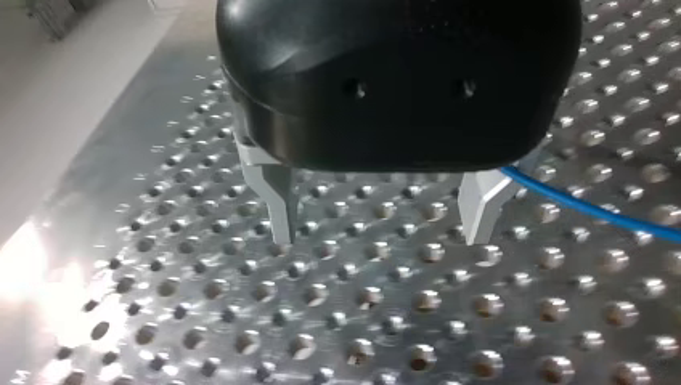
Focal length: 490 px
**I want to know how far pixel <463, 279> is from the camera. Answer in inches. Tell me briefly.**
The distance from the camera to pixel <463, 279> is 6.7 in.

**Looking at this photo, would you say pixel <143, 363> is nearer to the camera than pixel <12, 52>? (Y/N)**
Y

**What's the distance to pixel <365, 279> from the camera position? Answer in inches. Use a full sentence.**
The distance from the camera to pixel <365, 279> comes out to 7.0 in.

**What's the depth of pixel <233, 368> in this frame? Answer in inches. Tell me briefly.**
The z-distance from the camera to pixel <233, 368> is 6.5 in.

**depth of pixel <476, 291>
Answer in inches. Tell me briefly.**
Pixel <476, 291> has a depth from the camera of 6.6 in.

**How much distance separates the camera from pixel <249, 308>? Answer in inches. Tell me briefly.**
From the lens, pixel <249, 308> is about 7.1 in away.

